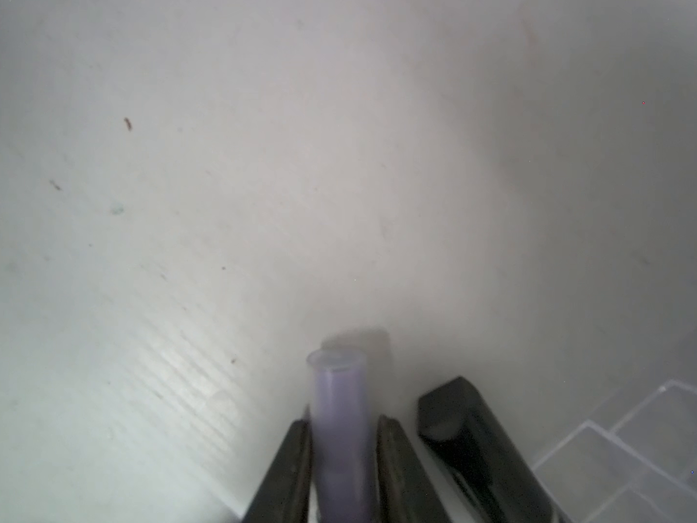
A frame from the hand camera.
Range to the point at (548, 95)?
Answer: around 9.8 centimeters
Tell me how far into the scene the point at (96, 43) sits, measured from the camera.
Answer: around 8.6 centimeters
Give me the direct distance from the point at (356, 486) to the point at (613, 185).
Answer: around 11.0 centimeters
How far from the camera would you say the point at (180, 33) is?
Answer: around 8.7 centimeters
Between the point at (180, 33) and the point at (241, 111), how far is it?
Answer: around 2.6 centimeters
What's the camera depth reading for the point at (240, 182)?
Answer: around 9.1 centimeters
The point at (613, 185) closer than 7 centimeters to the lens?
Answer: no
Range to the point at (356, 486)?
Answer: around 8.6 centimeters
